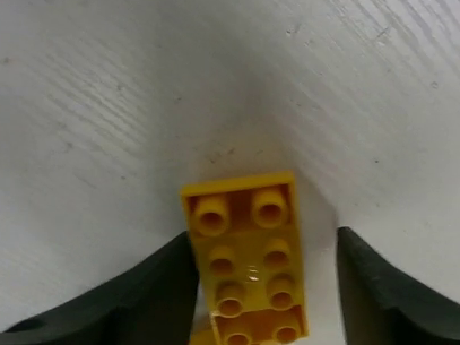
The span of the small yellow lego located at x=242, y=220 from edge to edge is 3.1 centimeters.
